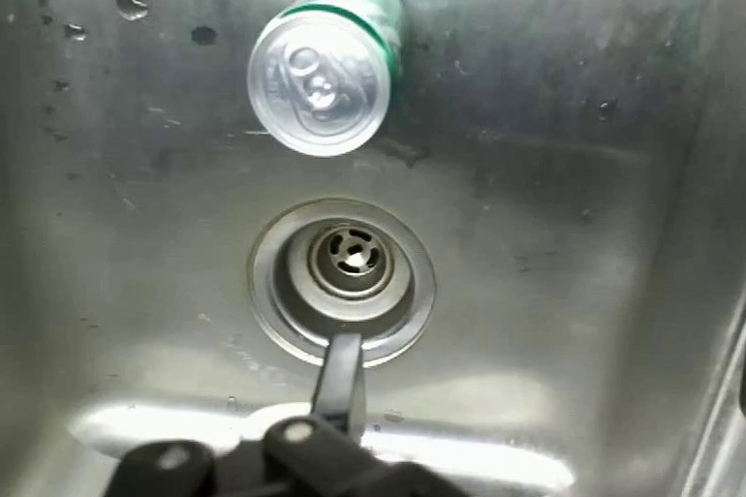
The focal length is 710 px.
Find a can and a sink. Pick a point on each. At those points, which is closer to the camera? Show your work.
Can: pixel (322, 83), depth ≈ 26.6 cm
Sink: pixel (551, 190), depth ≈ 39.4 cm
Compare the depths: 26.6 < 39.4
Closer to the camera: can
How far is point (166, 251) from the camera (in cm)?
42.6
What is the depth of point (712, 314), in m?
0.326
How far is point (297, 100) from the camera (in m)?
0.270
